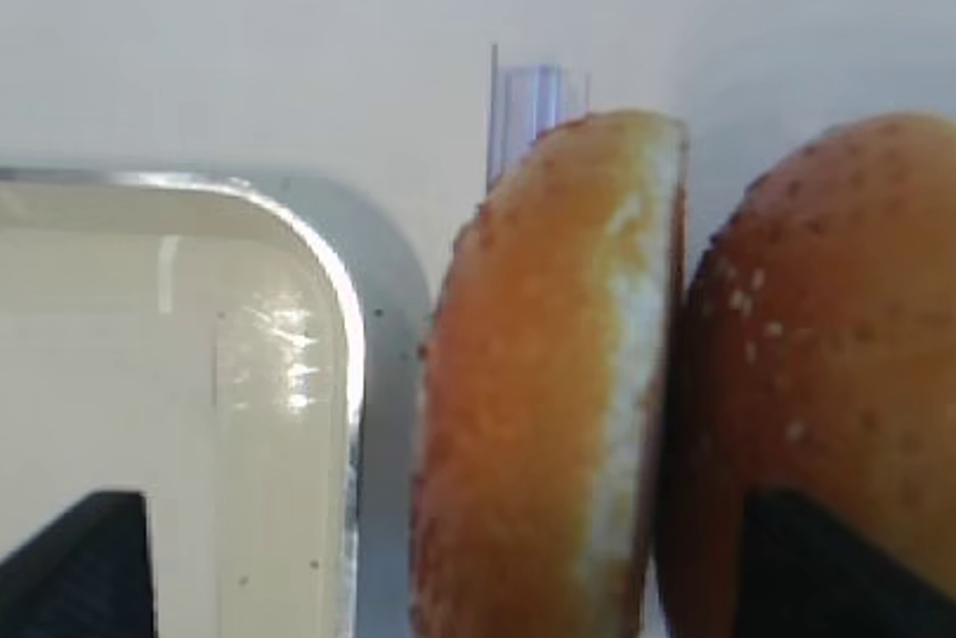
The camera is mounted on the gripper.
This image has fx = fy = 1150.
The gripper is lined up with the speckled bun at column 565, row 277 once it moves one centimetre right and three centimetres up.
